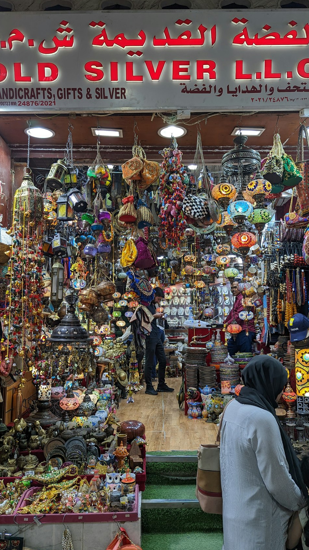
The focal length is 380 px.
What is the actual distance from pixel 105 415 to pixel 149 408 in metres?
1.94

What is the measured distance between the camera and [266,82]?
5.79 ft

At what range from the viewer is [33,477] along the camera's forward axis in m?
2.62

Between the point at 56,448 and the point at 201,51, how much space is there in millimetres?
2818

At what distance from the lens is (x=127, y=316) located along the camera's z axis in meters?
5.71

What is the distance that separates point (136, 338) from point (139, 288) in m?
1.72

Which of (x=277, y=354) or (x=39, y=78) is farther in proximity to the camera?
(x=277, y=354)

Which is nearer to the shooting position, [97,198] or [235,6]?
[235,6]

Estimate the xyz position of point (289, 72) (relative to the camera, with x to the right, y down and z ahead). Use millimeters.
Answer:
(632, -944, 1766)

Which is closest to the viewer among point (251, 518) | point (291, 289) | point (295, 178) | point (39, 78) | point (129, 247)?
point (251, 518)

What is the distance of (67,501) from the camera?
2.38 metres

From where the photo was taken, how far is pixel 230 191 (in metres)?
2.96

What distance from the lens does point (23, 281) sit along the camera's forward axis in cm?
297

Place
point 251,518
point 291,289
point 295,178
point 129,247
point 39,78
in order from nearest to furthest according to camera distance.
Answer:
point 251,518, point 39,78, point 295,178, point 129,247, point 291,289

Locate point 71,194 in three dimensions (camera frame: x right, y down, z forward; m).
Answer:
(-0.66, -0.63, 3.00)

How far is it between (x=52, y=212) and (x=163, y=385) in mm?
4289

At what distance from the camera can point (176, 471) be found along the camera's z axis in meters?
3.29

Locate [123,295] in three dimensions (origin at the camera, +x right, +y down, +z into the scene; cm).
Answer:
(-43, 28, 523)

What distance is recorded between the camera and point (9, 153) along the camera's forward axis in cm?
330

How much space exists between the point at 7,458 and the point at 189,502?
143 cm

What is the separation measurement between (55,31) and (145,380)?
18.6 ft

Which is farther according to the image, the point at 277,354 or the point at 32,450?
the point at 277,354

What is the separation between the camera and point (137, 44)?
5.86ft
